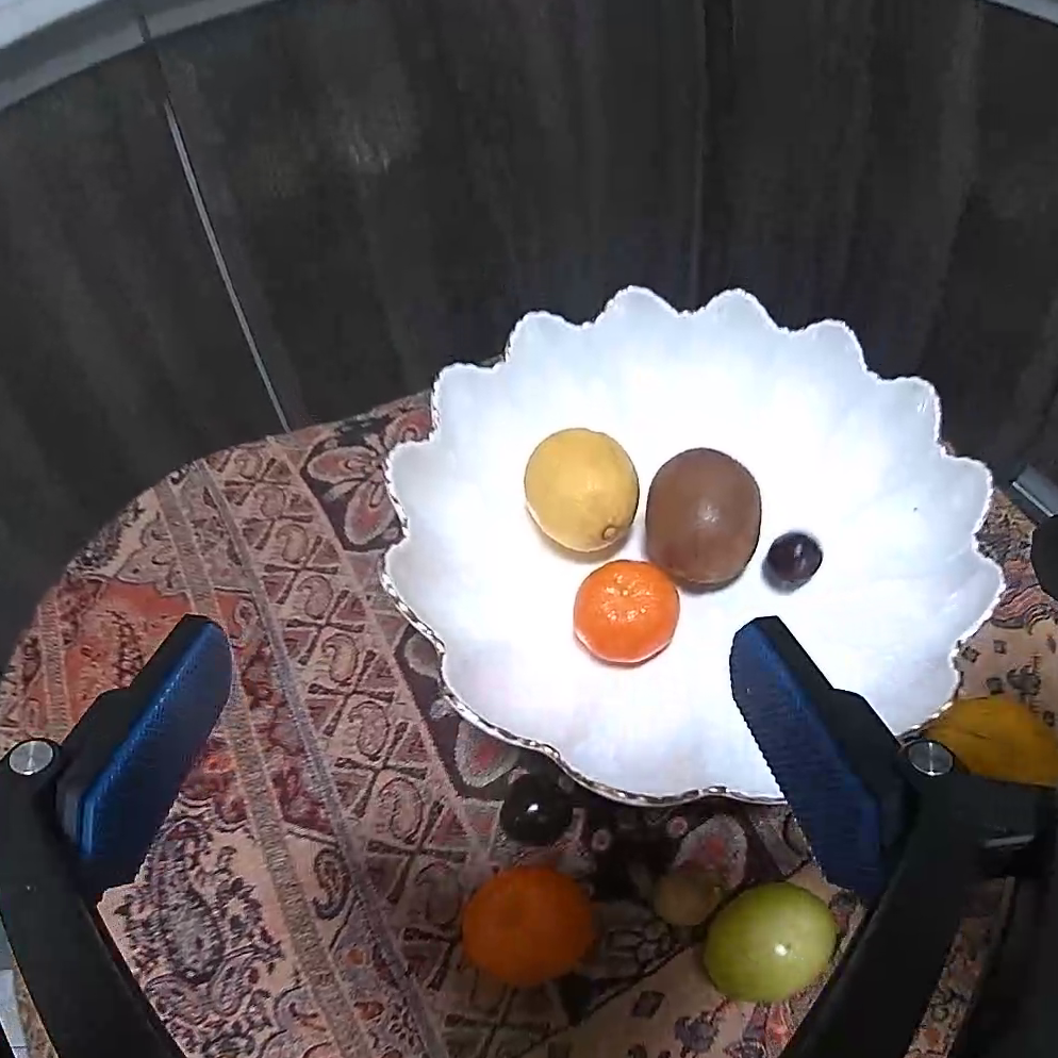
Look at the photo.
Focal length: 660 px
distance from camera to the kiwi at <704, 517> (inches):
11
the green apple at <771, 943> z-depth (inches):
6
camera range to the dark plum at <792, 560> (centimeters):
27
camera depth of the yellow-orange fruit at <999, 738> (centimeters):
18
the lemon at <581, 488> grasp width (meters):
0.05
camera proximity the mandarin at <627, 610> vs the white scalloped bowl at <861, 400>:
mandarin
